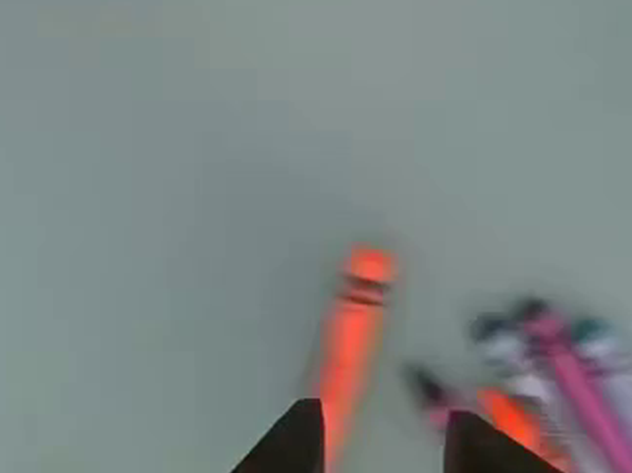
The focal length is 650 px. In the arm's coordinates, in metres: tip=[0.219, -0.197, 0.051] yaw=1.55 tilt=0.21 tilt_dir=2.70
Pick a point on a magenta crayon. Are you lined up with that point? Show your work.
Magenta crayon: at (544, 326)
Where the gripper would land: (365, 395)
Offset right in the image ~ 0.038 m
Offset up in the image ~ 0.015 m
Image right, in the arm's axes = (cos(yaw), sin(yaw)) = (cos(1.55), sin(1.55)) = (0.021, 1.000)
Image up, in the arm's axes = (-sin(yaw), cos(yaw)) = (-1.000, 0.021)
Move = offset right * image right + offset up * image up = 0.038 * (0.021, 1.000) + 0.015 * (-1.000, 0.021) = (-0.014, 0.038) m
Target = tip + move = (0.219, -0.197) + (-0.014, 0.038) = (0.205, -0.159) m
Distance to move = sqrt((-0.014)**2 + 0.038**2) = 0.040 m
Lined up (within 0.02 m)? 0.040 >= 0.02, so no
